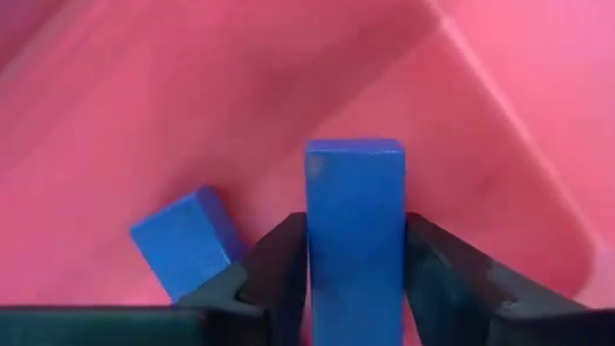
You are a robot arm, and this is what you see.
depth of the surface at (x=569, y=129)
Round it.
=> Approximately 10 centimeters
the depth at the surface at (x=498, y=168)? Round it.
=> Approximately 11 centimeters
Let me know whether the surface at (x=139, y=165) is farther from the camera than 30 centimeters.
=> No
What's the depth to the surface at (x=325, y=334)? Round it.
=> Approximately 10 centimeters
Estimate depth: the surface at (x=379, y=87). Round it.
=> Approximately 11 centimeters
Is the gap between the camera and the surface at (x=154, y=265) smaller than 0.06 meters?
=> No
